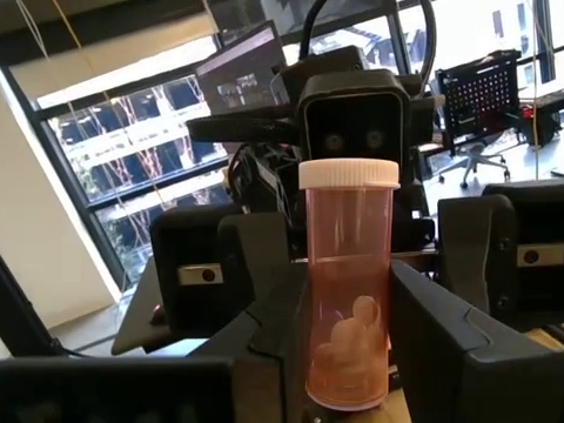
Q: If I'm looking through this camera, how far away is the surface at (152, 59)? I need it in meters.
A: I'd say 3.18 metres.
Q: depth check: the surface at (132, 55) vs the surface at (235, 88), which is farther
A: It's the surface at (132, 55).
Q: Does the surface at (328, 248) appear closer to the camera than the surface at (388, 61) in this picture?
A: Yes
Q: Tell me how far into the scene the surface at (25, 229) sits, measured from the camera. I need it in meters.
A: 3.09 metres, roughly.
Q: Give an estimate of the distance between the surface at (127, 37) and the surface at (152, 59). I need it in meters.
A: Roughly 0.23 metres.
